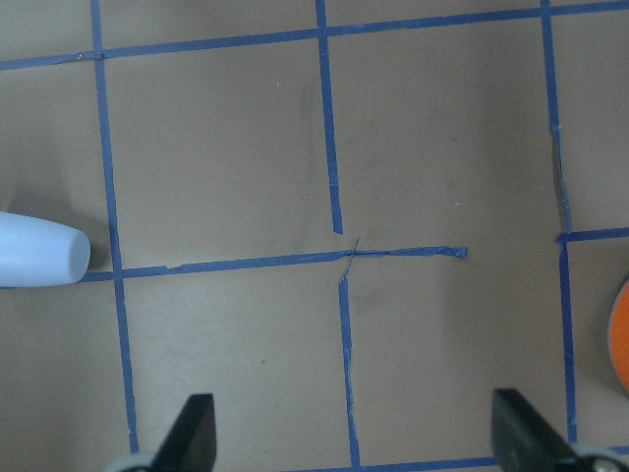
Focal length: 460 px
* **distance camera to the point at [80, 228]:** 501 millimetres
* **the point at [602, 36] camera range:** 481 millimetres
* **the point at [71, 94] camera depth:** 498 millimetres
